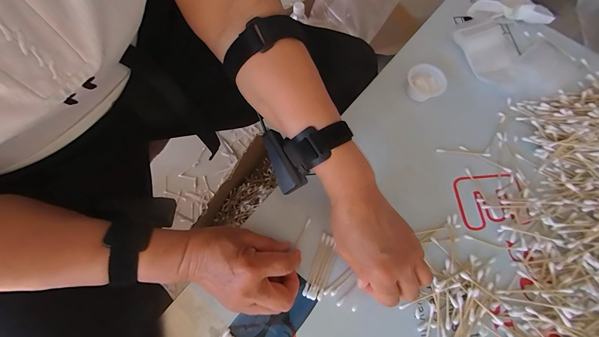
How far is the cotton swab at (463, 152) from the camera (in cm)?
36.6
